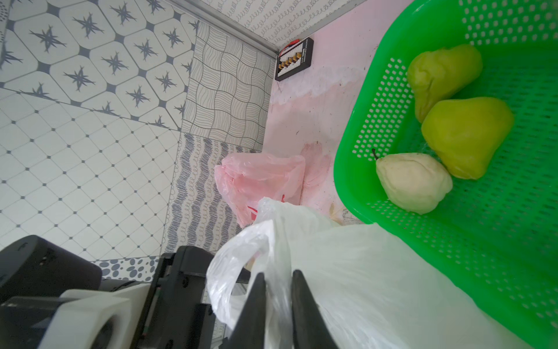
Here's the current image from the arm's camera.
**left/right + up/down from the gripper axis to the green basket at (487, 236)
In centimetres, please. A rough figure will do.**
24 cm to the right and 8 cm down

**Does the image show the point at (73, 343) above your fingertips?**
no

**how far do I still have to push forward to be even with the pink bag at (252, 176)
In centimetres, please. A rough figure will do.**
approx. 30 cm

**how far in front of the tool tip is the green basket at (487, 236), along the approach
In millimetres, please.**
approx. 109 mm

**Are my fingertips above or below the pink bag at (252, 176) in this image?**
below

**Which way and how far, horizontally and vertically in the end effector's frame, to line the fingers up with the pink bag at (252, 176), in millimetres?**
53 mm to the left and 108 mm down

